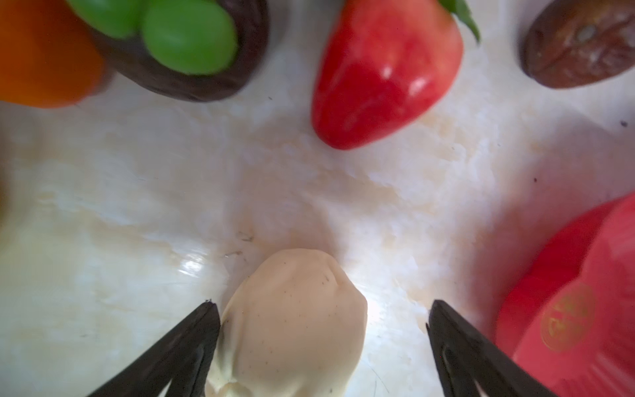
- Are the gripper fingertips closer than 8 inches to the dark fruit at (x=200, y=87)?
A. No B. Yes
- B
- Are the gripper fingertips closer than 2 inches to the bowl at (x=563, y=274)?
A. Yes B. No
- B
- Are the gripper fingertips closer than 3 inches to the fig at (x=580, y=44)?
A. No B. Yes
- A
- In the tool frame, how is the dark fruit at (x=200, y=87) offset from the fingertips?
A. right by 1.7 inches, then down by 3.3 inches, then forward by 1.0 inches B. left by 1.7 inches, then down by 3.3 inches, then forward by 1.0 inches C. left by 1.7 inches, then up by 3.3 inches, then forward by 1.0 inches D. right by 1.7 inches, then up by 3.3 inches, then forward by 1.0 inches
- C
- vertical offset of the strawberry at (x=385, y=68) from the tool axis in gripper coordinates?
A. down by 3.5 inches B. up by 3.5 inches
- B
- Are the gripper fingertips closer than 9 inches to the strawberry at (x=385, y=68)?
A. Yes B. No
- A
